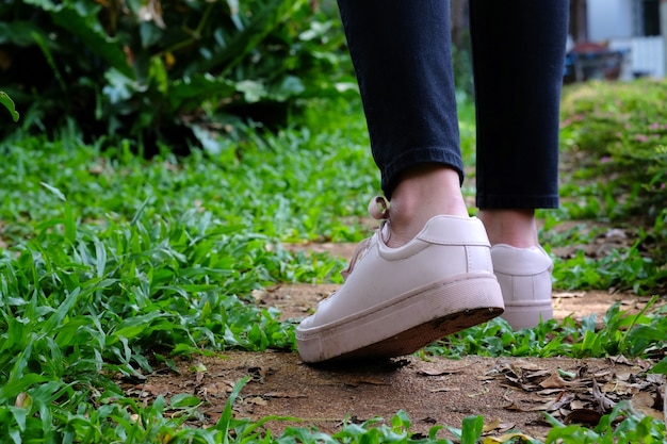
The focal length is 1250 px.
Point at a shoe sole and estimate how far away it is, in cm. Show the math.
Location: (405, 321)
Edge pixels: (301, 355), (499, 293)
Span in the image = √((499 − 301)² + (355 − 293)²) = 207 px
True span ≈ 20.0 cm
Distance from the camera = focal length × true span ÷ span in the image = 1250 × 20.0 ÷ 207 = 120.8 cm
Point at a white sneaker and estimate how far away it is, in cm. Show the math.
Location: (405, 293)
Edge pixels: (298, 348), (488, 252)
Span in the image = √((488 − 298)² + (348 − 252)²) = 213 px
True span ≈ 20.5 cm
Distance from the camera = focal length × true span ÷ span in the image = 1250 × 20.5 ÷ 213 = 120.3 cm
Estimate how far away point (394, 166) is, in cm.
119.4
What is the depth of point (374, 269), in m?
1.230
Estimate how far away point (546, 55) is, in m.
1.354
